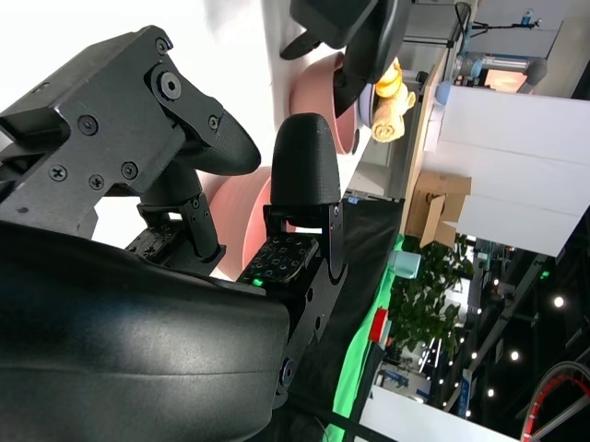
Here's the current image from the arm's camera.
How far off is pixel (509,263) from whoever took this picture, in cm? about 488 cm
Pixel (76,42) from pixel (509,263), distance, in cm? about 561 cm
I'd like the distance from the camera to pixel (501,145). Report lengths in cm. about 195 cm
How far back from the lens is pixel (511,78), in cm? about 233 cm
What's the depth to pixel (519,77), in cm? about 230 cm
